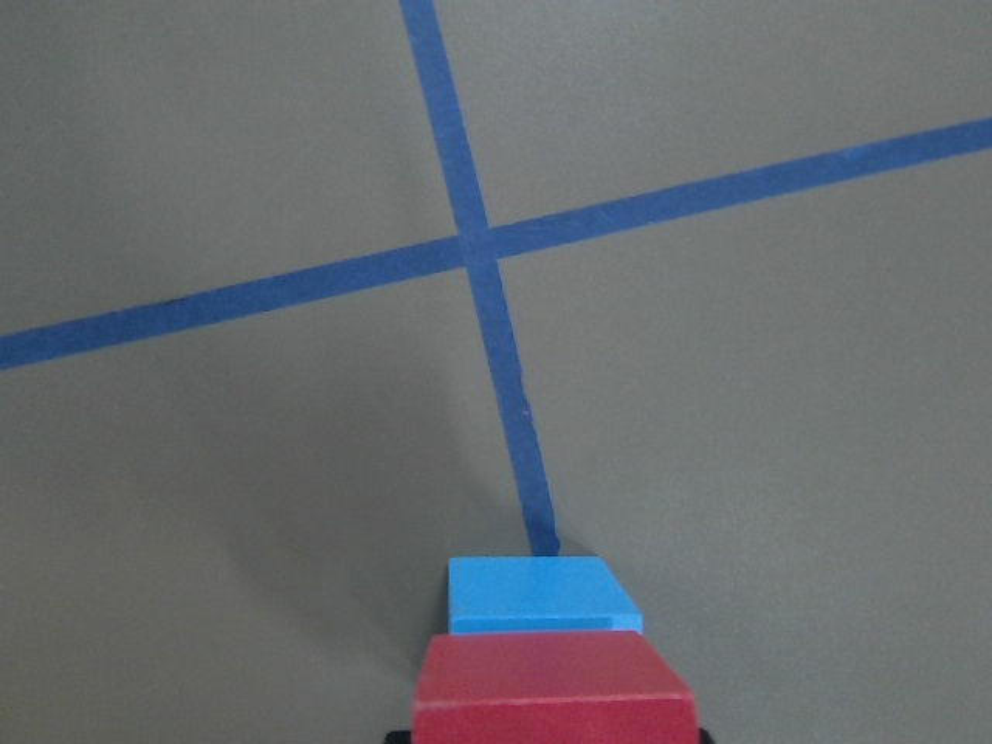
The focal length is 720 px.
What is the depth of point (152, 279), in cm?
21.6
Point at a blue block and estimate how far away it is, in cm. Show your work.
Location: (586, 582)
Edges: (449, 595), (626, 593)
Span in the image = √((626 − 449)² + (595 − 593)²) = 177 px
Physical span ≈ 4.8 cm
Distance = focal length × physical span / span in the image = 720 × 4.8 / 177 = 19.5 cm
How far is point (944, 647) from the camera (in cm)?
24.4
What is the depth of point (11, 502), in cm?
21.6
